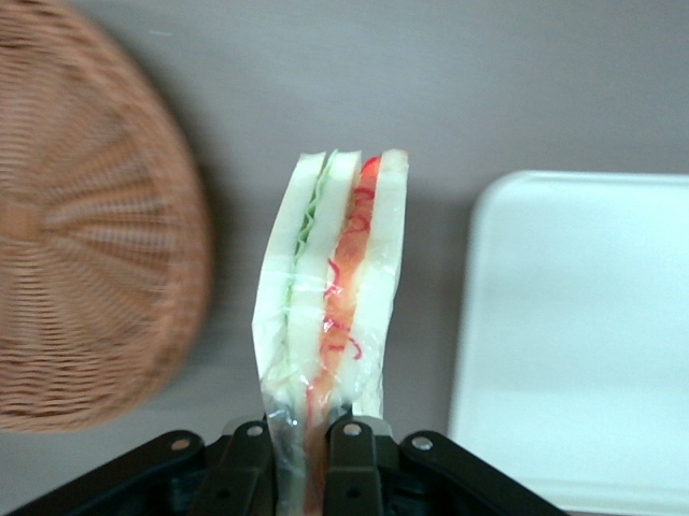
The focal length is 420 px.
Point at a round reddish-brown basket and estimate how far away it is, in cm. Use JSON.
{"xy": [106, 239], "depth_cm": 28.9}
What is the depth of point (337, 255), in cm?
14.2
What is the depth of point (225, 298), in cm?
31.0
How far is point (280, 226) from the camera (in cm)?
15.3
